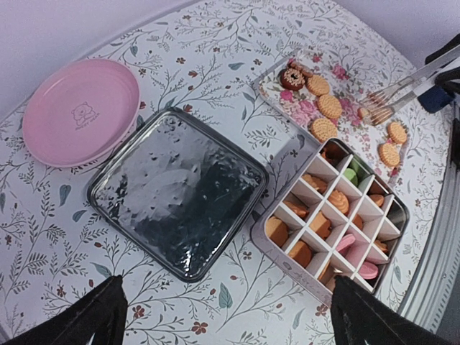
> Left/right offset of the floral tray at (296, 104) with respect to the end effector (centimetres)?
11.6 centimetres to the right
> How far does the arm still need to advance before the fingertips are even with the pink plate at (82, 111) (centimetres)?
27.2 centimetres
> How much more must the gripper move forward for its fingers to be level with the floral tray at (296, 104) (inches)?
13.6 inches
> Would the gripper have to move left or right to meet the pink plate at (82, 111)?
left
